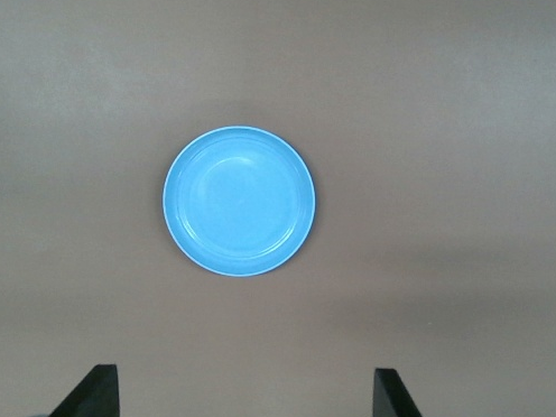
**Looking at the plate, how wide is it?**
0.200 metres

